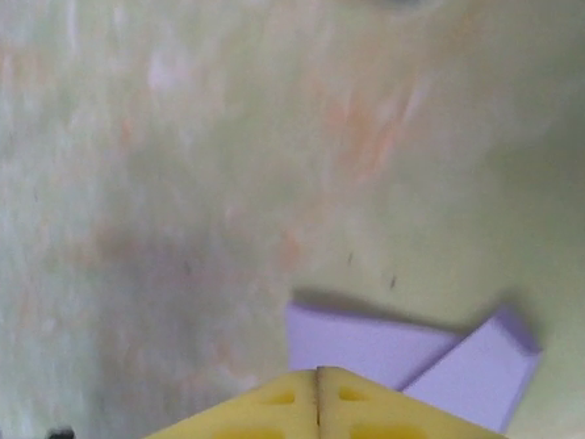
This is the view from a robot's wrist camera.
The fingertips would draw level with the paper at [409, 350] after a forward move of 4.7 centimetres.
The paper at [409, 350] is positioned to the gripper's right.
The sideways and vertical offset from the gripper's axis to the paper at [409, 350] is 2.8 centimetres right and 3.2 centimetres down.
